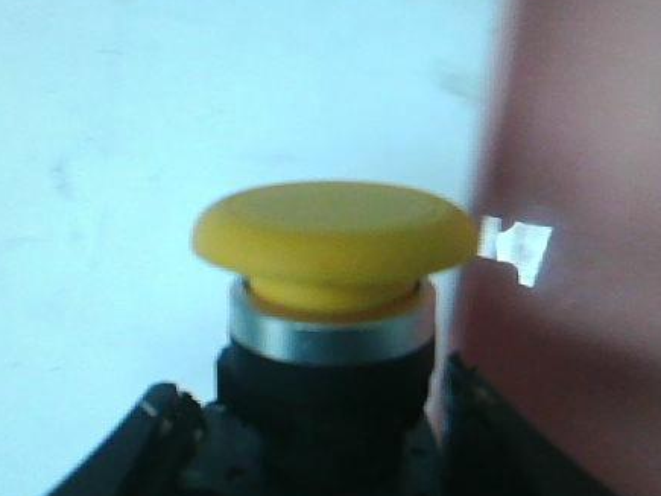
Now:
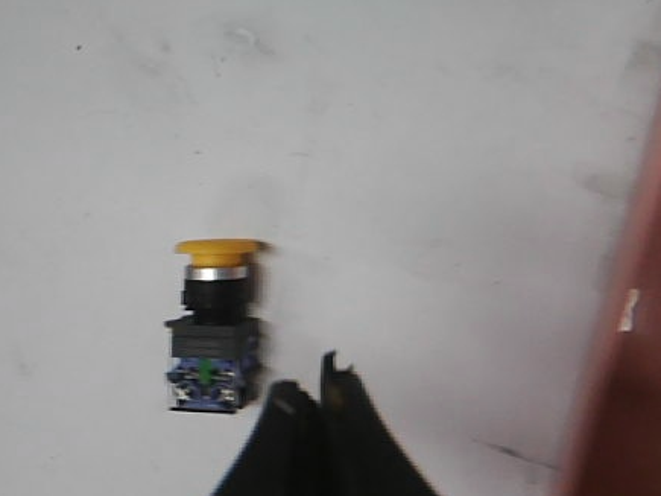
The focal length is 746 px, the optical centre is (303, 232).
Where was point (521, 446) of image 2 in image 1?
hidden
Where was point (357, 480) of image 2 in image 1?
on the gripper
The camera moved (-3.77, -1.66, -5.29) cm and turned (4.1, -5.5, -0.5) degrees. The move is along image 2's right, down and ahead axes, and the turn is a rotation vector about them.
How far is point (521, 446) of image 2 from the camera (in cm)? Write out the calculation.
Same point in image 1: hidden, so can't triangulate
Depth by eye ≈ 32.0 cm
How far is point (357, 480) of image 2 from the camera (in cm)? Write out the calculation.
Same point in image 1: it moves with the camera, so can't triangulate
Depth by eye ≈ 8.3 cm
